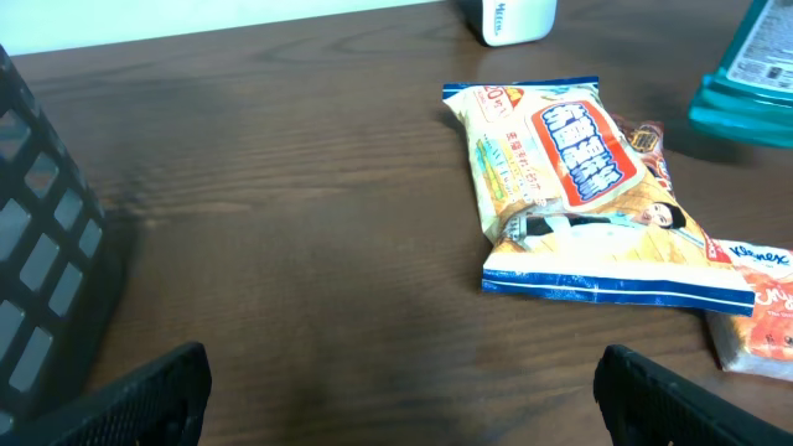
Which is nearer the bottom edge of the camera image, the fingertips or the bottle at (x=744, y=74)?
The fingertips.
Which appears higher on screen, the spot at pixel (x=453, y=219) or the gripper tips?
The spot at pixel (x=453, y=219).
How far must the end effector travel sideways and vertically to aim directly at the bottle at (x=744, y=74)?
22.4 centimeters right and 4.5 centimeters up.
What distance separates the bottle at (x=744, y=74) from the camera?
Around 25.9 centimeters.
